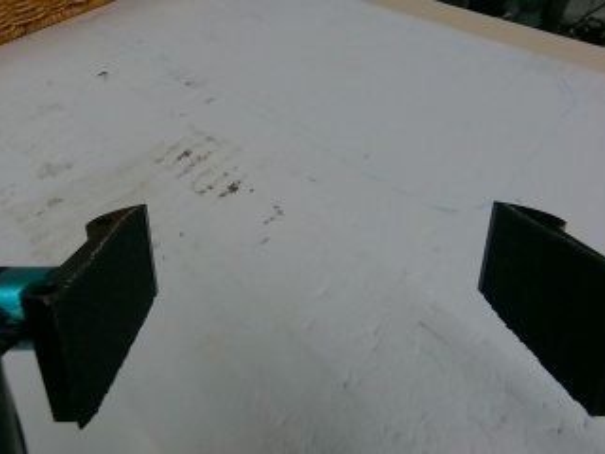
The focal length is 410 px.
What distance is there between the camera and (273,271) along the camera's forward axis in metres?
0.199

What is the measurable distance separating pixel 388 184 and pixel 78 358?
0.198 m

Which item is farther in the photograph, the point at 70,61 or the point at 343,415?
the point at 70,61

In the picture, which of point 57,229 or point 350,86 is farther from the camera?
point 350,86

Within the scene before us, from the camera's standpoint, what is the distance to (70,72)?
0.325 metres

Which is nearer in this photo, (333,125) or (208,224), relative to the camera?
(208,224)

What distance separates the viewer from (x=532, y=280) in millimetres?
87

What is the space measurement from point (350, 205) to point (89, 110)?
204 mm

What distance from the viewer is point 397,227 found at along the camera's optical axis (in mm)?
216

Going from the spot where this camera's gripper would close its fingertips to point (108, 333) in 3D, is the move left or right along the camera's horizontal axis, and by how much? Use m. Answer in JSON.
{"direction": "left", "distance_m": 0.038}

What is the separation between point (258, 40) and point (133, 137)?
6.03 inches

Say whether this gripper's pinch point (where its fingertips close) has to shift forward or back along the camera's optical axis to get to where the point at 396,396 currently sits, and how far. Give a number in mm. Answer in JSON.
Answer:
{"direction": "forward", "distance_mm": 49}

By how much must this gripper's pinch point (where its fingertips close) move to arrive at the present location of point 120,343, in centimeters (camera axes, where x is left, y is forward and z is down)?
(3.8, -3.3, 1.7)

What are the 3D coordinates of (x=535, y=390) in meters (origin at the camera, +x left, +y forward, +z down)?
(-0.090, 0.163, 0.063)

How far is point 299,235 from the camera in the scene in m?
0.213

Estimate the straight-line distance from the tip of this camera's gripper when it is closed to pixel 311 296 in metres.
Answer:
0.081

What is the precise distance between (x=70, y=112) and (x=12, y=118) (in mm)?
42

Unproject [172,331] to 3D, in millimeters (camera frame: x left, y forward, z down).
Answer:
(57, 178, 46)

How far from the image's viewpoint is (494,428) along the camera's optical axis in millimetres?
155

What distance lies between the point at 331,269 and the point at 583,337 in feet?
0.425

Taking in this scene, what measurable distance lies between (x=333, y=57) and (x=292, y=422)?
0.278 meters

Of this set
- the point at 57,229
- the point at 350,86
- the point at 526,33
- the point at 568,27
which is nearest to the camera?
the point at 57,229

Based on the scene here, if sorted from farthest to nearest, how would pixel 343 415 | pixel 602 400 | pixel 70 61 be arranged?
pixel 70 61, pixel 343 415, pixel 602 400

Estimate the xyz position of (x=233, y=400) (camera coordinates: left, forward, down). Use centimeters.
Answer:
(2.7, 15.9, 6.8)

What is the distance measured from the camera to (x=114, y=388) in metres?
0.161

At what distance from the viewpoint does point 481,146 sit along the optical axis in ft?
0.850

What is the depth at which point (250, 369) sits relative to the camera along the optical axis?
167mm
